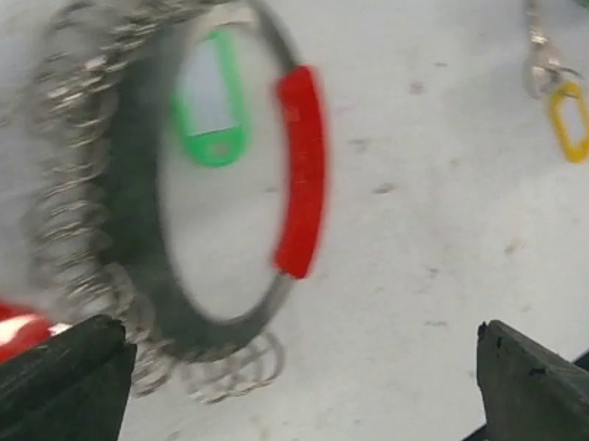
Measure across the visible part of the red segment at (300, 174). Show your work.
True span ≈ 8.0 cm
Edge pixels: (300, 278), (302, 67)
Span in pixels = √((302 - 300)² + (278 - 67)²) = 211 px
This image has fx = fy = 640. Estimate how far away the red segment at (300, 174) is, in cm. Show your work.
Depth = focal length · true span / span in pixels = 640 · 8.0 / 211 = 24.3 cm
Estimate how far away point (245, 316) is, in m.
0.250
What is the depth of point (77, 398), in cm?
11.7
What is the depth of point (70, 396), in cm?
11.4
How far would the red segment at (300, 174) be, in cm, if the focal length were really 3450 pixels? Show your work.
Depth = focal length · true span / span in pixels = 3450 · 8.0 / 211 = 130.8 cm
